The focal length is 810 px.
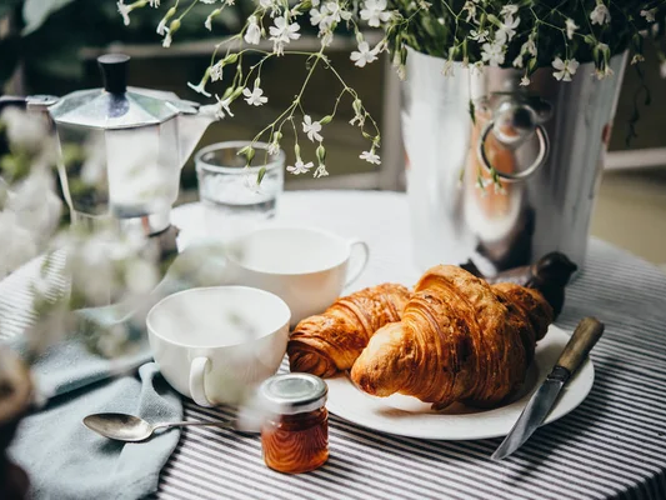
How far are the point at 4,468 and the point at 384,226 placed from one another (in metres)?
0.90

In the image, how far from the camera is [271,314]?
2.85 feet

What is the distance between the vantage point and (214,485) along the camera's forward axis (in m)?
0.70

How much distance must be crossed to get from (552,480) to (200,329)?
1.30ft

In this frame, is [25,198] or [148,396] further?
[148,396]

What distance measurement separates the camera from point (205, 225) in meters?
1.19

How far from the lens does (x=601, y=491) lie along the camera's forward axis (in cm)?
70

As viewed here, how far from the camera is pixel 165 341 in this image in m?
0.78

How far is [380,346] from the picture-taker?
2.51 ft

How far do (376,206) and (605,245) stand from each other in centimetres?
37

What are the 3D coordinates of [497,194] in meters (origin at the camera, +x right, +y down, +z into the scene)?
(0.21, -0.07, 1.04)

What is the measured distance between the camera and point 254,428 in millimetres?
757

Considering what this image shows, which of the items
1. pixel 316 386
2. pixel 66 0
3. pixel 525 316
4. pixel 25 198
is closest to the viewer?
pixel 25 198

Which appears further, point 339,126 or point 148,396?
point 339,126

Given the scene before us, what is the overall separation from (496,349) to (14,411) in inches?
19.5

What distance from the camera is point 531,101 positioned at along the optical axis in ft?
3.19

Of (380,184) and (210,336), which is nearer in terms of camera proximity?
(210,336)

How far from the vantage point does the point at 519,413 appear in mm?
782

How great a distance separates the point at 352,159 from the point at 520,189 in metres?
2.49

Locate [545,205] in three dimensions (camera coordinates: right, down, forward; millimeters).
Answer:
(275, -57, 1049)

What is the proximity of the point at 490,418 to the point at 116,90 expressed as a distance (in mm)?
555

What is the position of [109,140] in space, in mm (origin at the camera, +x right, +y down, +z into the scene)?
(-256, -125, 936)

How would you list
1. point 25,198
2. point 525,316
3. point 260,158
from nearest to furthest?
point 25,198, point 525,316, point 260,158
